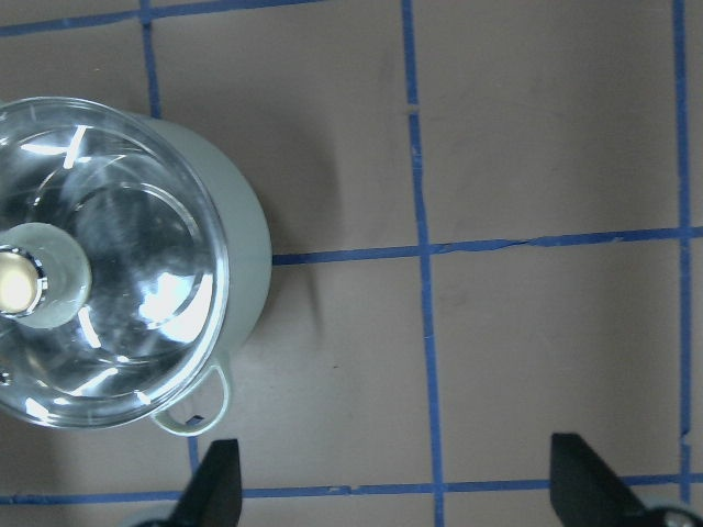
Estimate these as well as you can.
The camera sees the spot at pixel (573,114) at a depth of 0.448 metres.
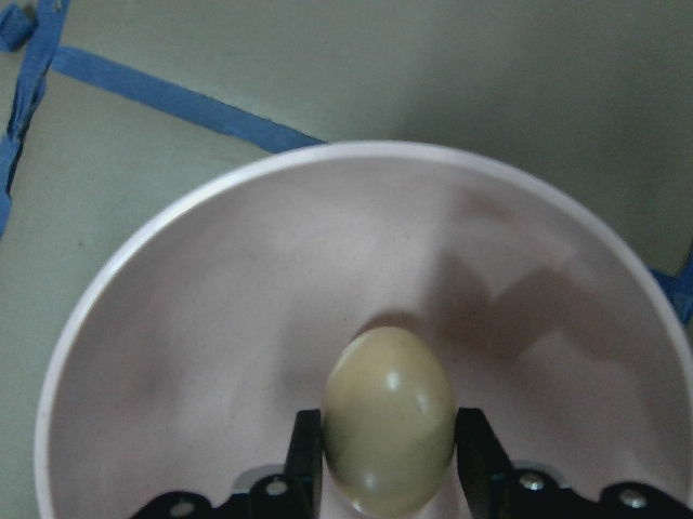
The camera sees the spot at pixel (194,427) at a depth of 0.164 metres.
